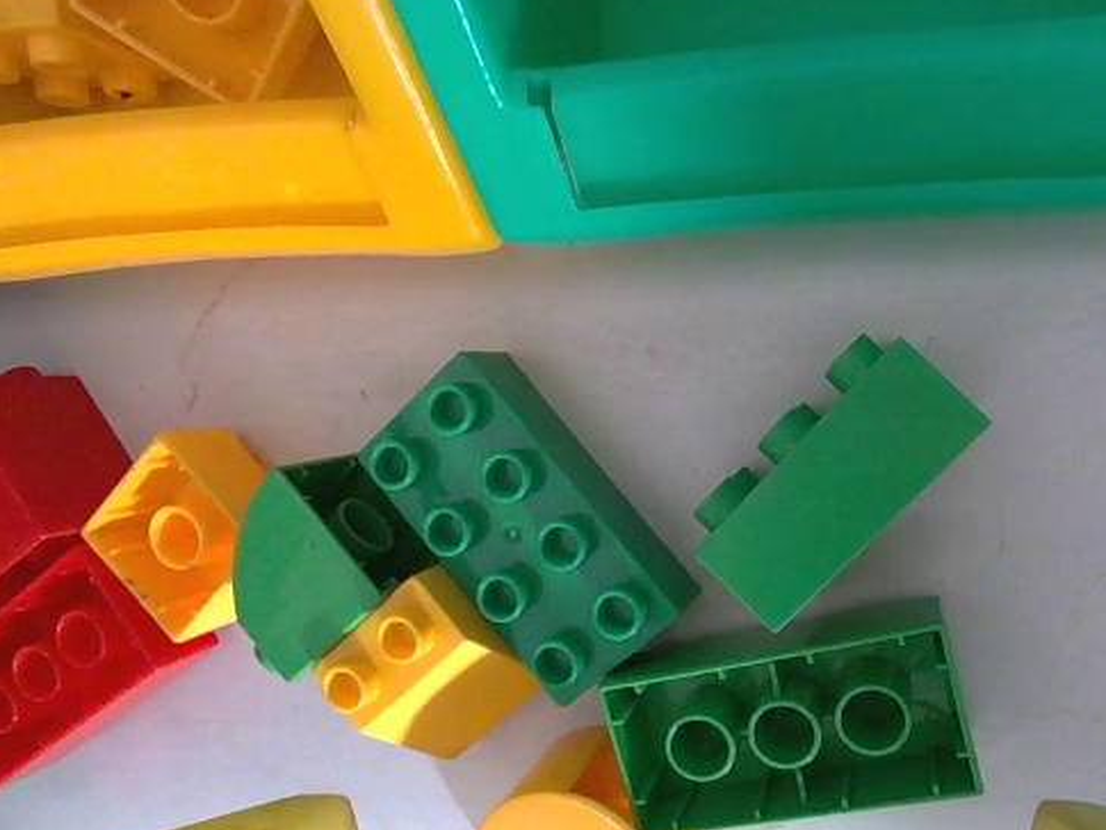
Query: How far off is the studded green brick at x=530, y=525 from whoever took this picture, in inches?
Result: About 6.6 inches.
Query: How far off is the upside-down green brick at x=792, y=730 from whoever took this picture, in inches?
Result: About 6.6 inches.
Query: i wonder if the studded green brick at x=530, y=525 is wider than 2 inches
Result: Nope.
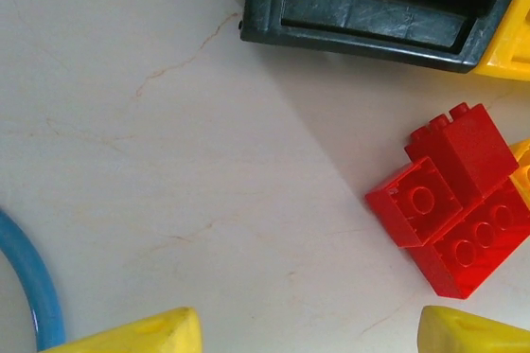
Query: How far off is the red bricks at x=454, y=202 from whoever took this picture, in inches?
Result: About 7.0 inches.
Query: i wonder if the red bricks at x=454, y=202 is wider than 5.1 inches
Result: Nope.
